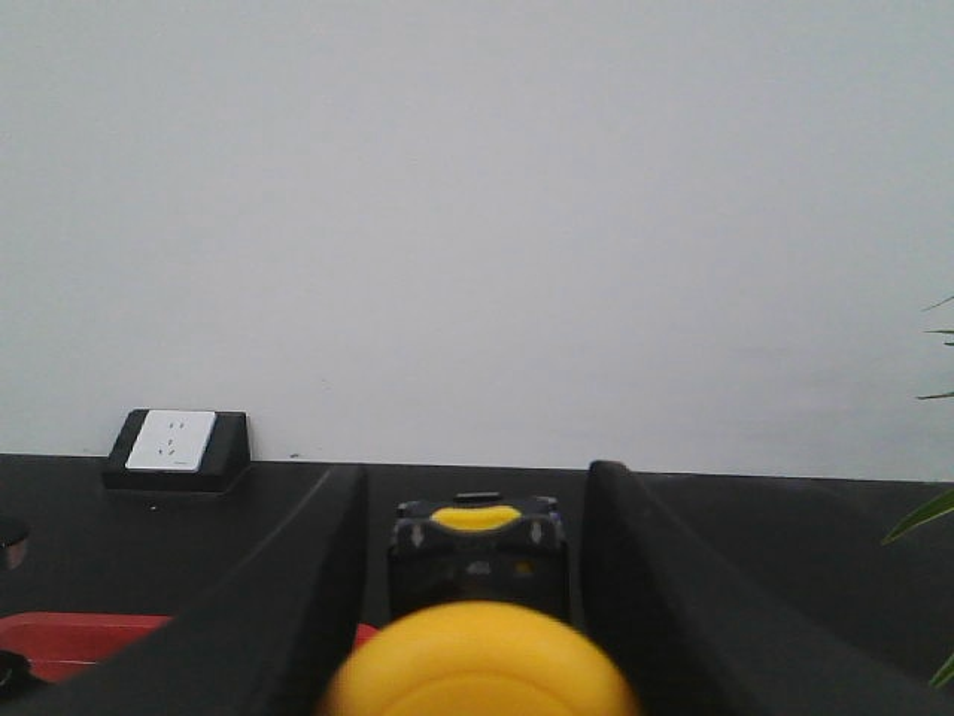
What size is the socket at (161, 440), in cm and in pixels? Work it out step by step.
Actual size ≈ 8.7 cm
Opposite edges: (136, 440), (207, 440)
Size in the image = 207 - 136 = 71 px
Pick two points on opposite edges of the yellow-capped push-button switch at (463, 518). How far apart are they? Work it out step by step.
Actual size ≈ 1.1 cm
Opposite edges: (434, 520), (518, 517)
Size in the image = √((518 - 434)² + (520 - 517)²) = 84 px
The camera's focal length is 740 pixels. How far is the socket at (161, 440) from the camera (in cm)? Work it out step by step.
Depth = focal length × actual size / size in the image = 740 × 8.7 / 71 = 90.7 cm
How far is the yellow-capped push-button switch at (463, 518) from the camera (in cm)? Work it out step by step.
Depth = focal length × actual size / size in the image = 740 × 1.1 / 84 = 9.7 cm
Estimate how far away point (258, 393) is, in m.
0.95
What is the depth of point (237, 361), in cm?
93.8
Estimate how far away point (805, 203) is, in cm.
83.5
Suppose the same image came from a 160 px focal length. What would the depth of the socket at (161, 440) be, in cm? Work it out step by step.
Depth = focal length × actual size / size in the image = 160 × 8.7 / 71 = 19.6 cm
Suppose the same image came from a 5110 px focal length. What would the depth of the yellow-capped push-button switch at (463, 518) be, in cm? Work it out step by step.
Depth = focal length × actual size / size in the image = 5110 × 1.1 / 84 = 66.9 cm
